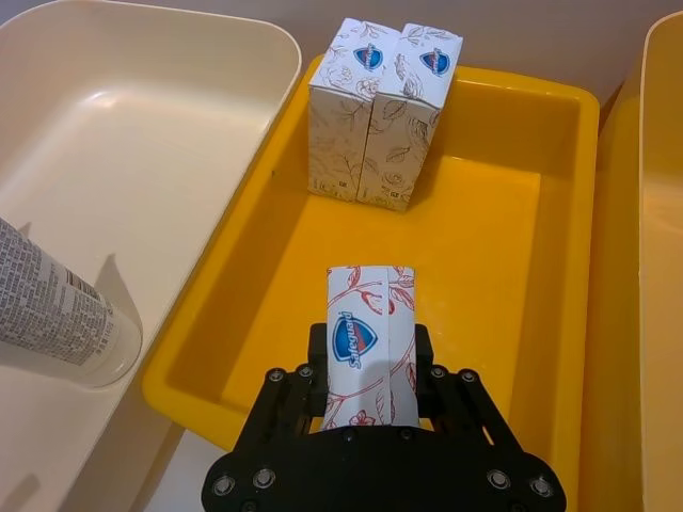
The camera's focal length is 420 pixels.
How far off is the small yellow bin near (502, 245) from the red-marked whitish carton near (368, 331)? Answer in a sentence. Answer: A straight line from the red-marked whitish carton near (368, 331) to the small yellow bin near (502, 245) would be 162 mm long.
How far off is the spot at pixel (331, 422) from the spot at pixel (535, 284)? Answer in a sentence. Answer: A straight line from the spot at pixel (535, 284) to the spot at pixel (331, 422) would be 162 mm long.
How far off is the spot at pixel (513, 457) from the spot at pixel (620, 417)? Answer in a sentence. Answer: A straight line from the spot at pixel (620, 417) to the spot at pixel (513, 457) would be 51 mm long.
